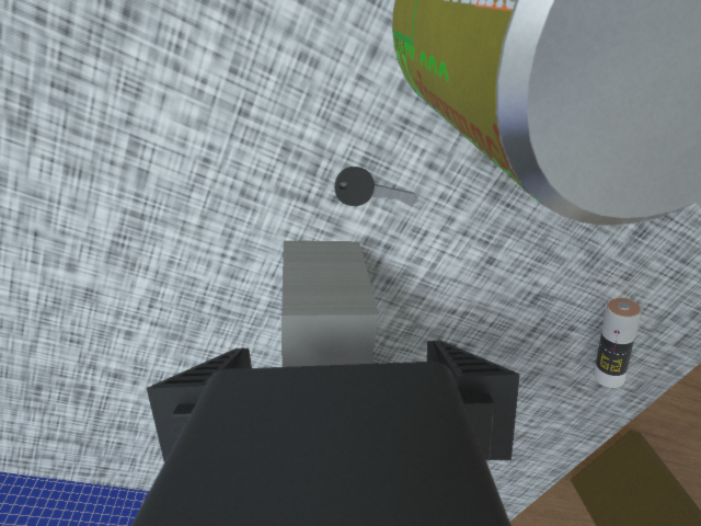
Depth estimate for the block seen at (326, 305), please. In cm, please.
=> about 18 centimeters
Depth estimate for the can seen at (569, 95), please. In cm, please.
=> about 8 centimeters
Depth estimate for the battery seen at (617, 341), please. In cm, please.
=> about 26 centimeters
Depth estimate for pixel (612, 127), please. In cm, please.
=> about 9 centimeters
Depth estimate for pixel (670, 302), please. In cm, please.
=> about 27 centimeters
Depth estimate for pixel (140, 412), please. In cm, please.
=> about 27 centimeters
